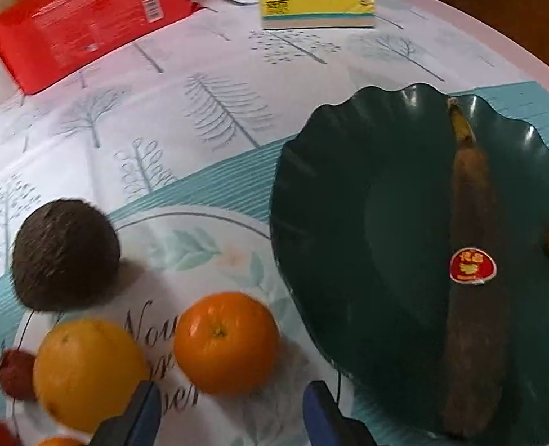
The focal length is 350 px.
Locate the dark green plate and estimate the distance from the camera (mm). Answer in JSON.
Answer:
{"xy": [348, 227], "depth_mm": 182}

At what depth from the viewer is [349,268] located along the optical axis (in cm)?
16.3

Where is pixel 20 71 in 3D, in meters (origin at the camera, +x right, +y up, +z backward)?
(-0.323, 0.230, -0.341)

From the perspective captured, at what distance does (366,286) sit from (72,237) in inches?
5.61

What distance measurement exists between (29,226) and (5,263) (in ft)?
0.338

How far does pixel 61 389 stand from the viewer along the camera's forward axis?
103 mm

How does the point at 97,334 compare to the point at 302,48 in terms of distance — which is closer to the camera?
the point at 97,334

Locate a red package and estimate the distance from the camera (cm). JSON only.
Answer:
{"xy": [90, 18], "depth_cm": 35.4}

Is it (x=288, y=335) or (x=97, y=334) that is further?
(x=288, y=335)

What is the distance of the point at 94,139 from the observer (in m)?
0.274

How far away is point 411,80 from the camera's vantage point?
0.290m

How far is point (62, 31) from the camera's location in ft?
1.108

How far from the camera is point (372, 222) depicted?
18.8cm

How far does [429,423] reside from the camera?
105mm

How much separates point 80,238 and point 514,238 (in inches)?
9.50

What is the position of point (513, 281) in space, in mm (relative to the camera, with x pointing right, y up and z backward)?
(136, -24, -159)

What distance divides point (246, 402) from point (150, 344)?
0.058m

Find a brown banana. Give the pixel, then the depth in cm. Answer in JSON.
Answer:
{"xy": [473, 316], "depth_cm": 11.9}

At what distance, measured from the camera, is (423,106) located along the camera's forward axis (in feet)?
0.745

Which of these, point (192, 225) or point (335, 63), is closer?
point (192, 225)
